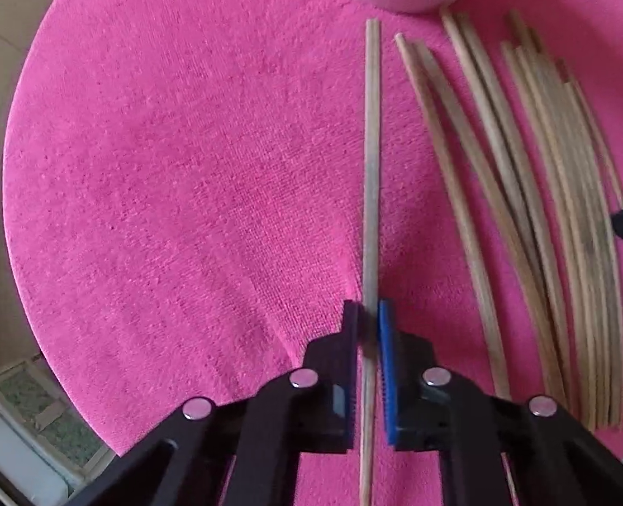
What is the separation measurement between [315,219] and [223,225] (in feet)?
0.118

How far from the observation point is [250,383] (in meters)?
0.135

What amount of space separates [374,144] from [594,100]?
0.434 feet

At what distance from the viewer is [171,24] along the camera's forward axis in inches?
4.88

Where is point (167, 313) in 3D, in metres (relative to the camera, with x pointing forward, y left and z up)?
(0.134, 0.060, -0.026)

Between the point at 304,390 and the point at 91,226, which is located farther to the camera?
the point at 91,226

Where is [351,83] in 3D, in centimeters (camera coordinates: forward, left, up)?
(12.6, -1.5, 6.8)

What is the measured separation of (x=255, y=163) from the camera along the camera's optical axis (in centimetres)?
12.9

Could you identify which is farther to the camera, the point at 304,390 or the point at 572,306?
the point at 572,306

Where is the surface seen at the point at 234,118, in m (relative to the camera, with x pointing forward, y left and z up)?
(0.127, 0.032, 0.053)

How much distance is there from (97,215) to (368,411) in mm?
141

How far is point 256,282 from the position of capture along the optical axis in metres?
0.132

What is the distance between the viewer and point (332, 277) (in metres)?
0.132

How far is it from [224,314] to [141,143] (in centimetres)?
7.9

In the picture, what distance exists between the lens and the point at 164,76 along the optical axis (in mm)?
126

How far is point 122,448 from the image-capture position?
14.0 centimetres

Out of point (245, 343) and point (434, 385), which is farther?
point (245, 343)

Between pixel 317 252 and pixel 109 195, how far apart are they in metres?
0.095

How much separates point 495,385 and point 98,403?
192 millimetres

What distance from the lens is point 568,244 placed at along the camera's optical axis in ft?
0.419

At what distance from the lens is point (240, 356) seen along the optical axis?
135mm
